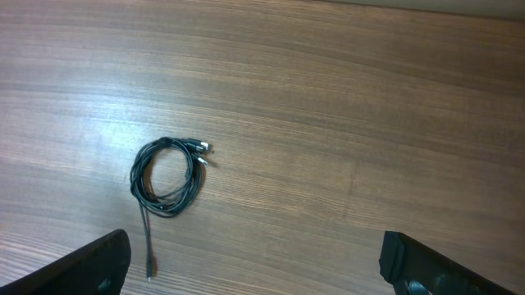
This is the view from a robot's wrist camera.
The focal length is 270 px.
(1) What is the lateral distance, with direction, from the gripper tips to the coil at [135, 180]? Tell me briefly.
Solution: 20.7cm to the left, approximately.
(2) How far in front of the tool tip does the coil at [135, 180] sit along the gripper's pointing direction, ignoring sideways offset? Tell me briefly.
Solution: 30.2cm ahead.
